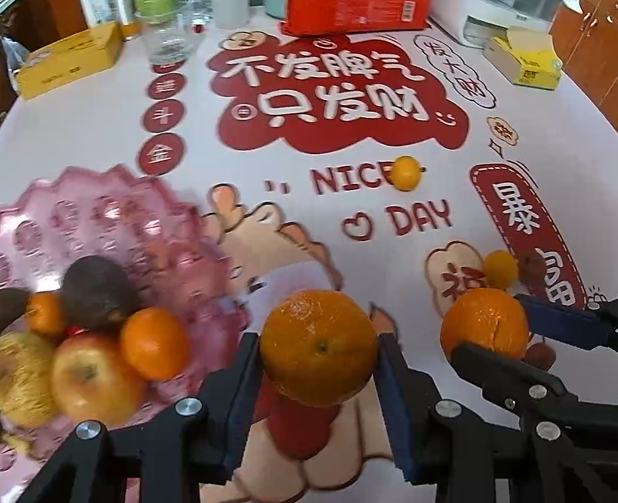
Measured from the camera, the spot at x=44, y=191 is 22 cm away.
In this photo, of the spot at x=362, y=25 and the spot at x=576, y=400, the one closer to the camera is the spot at x=576, y=400.
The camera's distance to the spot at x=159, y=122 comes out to 36 cm.
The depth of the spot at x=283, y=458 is 21 cm.
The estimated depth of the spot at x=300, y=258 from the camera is 28 cm.
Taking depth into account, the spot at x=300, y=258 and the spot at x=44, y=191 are 23 cm apart.
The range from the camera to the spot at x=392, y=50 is 48 cm.
